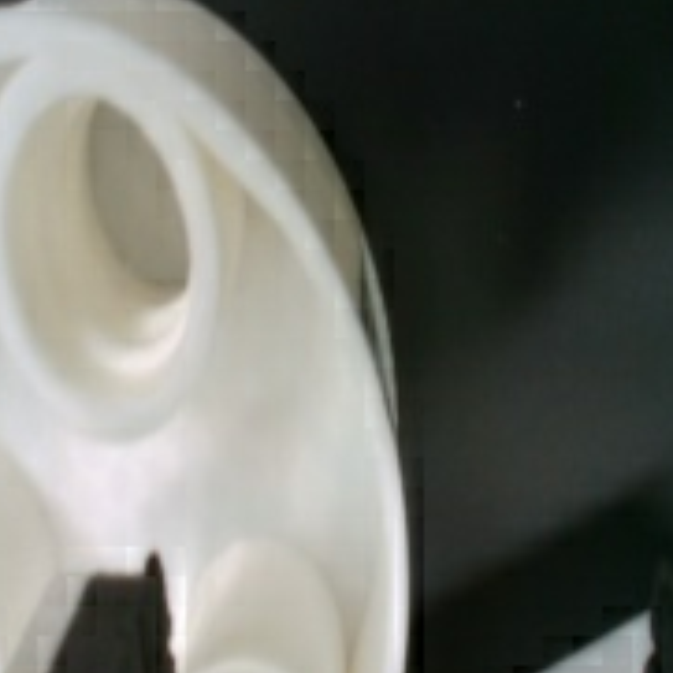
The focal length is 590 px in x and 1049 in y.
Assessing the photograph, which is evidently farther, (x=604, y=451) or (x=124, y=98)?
(x=604, y=451)

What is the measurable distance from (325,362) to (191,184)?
0.035 meters

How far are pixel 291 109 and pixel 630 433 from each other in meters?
0.077

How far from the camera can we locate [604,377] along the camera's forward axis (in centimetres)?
11.5

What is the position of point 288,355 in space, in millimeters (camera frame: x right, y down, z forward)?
(-9, 2, 105)

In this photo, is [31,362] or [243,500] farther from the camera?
[243,500]

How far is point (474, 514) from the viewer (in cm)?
12.3

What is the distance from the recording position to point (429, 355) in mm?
115

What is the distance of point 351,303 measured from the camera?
0.271ft

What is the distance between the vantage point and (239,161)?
0.251 ft

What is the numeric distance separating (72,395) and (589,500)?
0.321 ft

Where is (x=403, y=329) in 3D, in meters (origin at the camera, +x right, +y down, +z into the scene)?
(0.013, -0.001, 0.115)

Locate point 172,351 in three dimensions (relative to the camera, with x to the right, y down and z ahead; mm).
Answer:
(-24, 1, 87)

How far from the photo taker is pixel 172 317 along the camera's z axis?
97 mm

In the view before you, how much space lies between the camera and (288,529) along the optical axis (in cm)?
11.2

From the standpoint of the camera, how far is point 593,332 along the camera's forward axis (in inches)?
4.45

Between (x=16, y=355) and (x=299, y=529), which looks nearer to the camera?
(x=16, y=355)

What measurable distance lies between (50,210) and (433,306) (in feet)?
0.216

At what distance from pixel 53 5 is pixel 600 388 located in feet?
0.355

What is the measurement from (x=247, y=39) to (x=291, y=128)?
1.3 cm

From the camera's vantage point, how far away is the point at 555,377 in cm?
11.5
